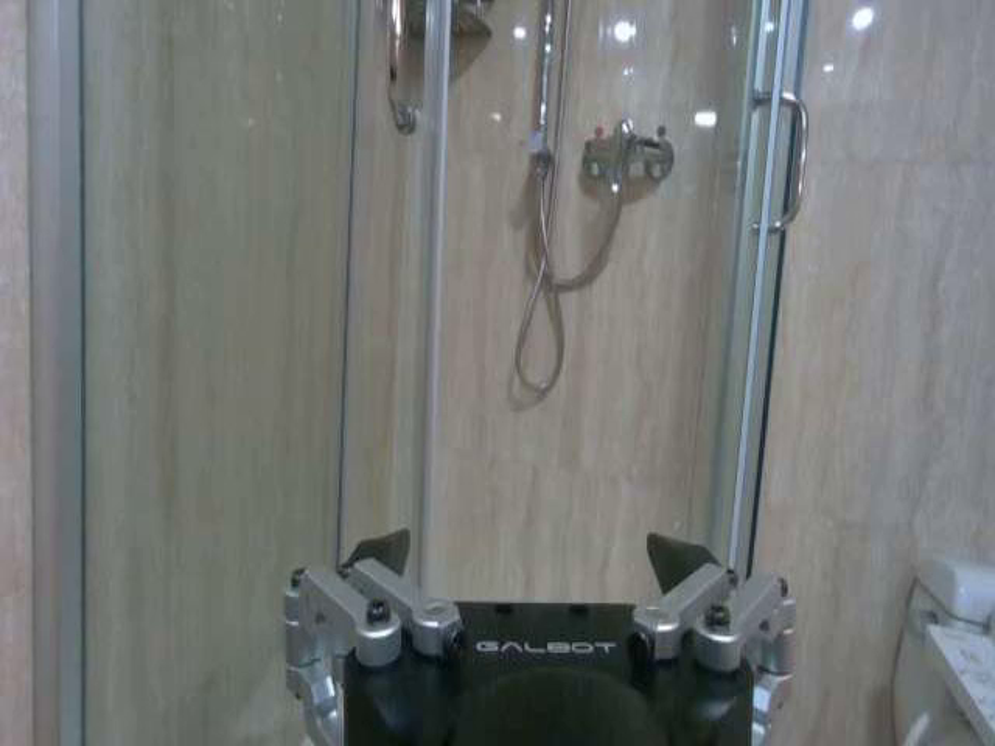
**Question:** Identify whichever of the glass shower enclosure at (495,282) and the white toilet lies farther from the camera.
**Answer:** The glass shower enclosure.

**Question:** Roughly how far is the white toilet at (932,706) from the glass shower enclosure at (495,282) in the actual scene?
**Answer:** 106.3 centimeters.

